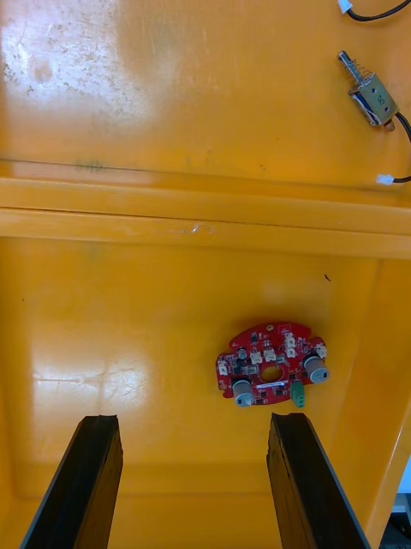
Query: I want to know how far the circuit board at (272,376) is from the camera. Report lengths in meters.
Result: The depth is 0.285 m.
Query: I want to know how far point (365,292) is from the camera. Report lengths in meters.
Result: The depth is 0.273 m.
Query: I want to know how far point (288,57) is from the camera. Report lengths in meters.
Result: The depth is 0.215 m.
Query: I want to know how far point (353,143) is from the camera. Report lengths in meters.
Result: The depth is 0.236 m.
